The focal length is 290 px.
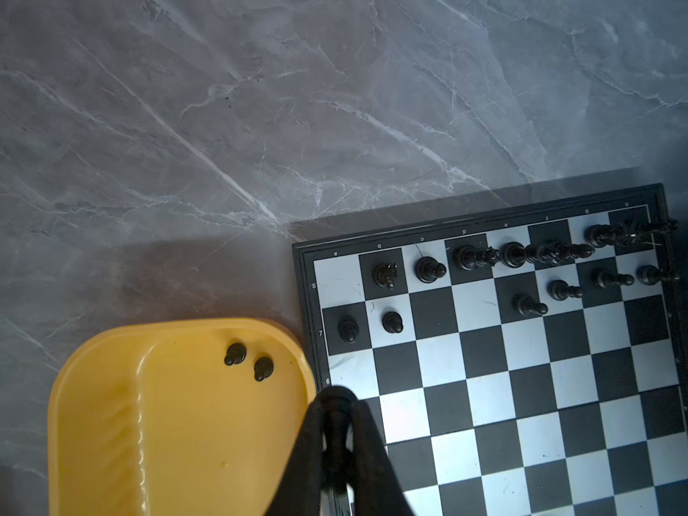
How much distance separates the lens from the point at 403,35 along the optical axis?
0.259m

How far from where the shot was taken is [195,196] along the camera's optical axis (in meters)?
0.245

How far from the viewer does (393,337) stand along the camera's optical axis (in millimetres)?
233

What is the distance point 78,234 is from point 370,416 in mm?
284

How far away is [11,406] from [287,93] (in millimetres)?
336

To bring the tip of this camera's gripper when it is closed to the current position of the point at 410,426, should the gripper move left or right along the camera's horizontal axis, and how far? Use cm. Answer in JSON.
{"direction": "right", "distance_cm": 5.5}

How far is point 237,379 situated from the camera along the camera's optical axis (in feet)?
0.789

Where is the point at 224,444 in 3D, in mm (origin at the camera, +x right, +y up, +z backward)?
(-99, -144, -239)

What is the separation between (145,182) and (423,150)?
0.242 meters

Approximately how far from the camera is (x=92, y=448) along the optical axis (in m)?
0.198

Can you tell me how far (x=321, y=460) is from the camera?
74mm

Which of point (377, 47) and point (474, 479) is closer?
point (474, 479)

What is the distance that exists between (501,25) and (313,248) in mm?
259

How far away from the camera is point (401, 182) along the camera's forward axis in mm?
256

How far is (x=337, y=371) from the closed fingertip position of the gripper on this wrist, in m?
0.139

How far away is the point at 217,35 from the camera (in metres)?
0.249

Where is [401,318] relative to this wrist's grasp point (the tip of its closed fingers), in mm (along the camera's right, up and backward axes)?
(47, 5, -134)

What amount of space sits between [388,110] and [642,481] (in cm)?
35.8

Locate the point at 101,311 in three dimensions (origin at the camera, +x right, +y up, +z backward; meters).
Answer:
(-0.203, -0.041, -0.239)

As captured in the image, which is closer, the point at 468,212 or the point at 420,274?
the point at 420,274

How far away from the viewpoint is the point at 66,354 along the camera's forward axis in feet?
0.777

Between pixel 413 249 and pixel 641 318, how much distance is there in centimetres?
20.0

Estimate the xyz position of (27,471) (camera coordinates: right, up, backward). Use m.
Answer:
(-0.260, -0.164, -0.234)

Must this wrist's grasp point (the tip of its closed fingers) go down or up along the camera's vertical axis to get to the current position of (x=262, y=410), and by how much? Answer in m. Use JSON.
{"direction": "down", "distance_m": 0.069}
